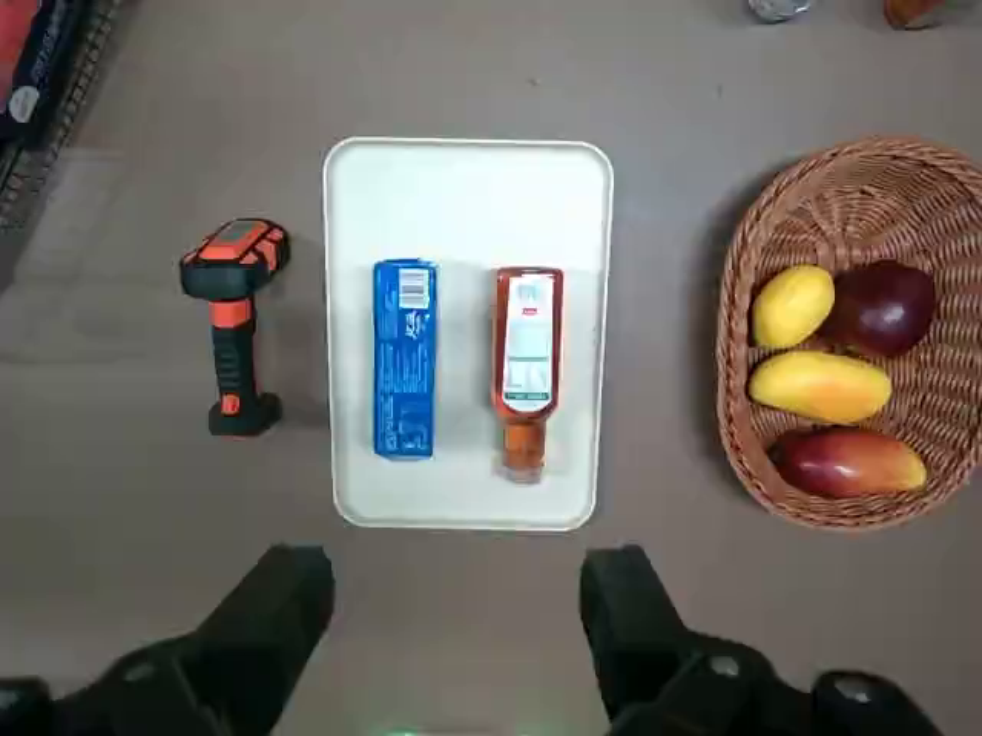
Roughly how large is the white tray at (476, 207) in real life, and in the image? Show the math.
True span ≈ 37.9 cm
Edge pixels: (460, 528), (468, 142)
Apparent span = sqrt((468 - 460)^2 + (528 - 142)^2) = 386 px
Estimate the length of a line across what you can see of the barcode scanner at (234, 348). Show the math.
True span ≈ 19.1 cm
Edge pixels: (234, 221), (234, 434)
Apparent span = 434 - 221 = 213 px
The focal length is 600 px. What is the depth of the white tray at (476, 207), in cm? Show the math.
Distance from the camera = focal length * true span / apparent span = 600 * 37.9 / 386 = 58.9 cm
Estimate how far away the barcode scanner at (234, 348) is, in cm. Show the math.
Distance from the camera = focal length * true span / apparent span = 600 * 19.1 / 213 = 53.8 cm
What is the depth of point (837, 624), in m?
0.632
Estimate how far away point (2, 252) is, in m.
0.566
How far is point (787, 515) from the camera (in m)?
0.539
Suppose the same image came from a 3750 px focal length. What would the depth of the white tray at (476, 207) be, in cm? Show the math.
Distance from the camera = focal length * true span / apparent span = 3750 * 37.9 / 386 = 368.2 cm
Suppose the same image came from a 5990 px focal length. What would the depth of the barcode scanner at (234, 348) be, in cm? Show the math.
Distance from the camera = focal length * true span / apparent span = 5990 * 19.1 / 213 = 537.1 cm
